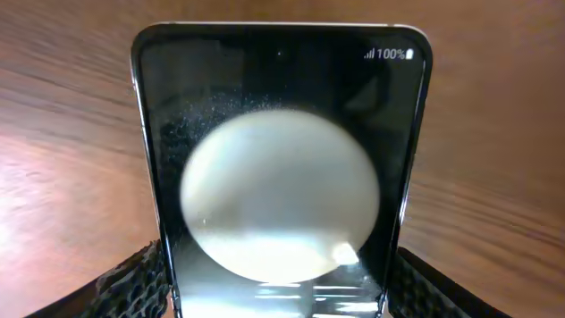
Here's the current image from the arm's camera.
the spot at pixel (186, 180) camera distance (m)	0.079
which farther the spot at pixel (15, 182) vs the spot at pixel (377, 177)	spot at pixel (15, 182)
estimated depth of the spot at pixel (374, 213) (m)	0.083
the spot at pixel (214, 216) range from camera (m)	0.083
the spot at pixel (374, 213)–the spot at pixel (246, 62) distance (m)	0.054
estimated depth of the spot at pixel (246, 62) (m)	0.069
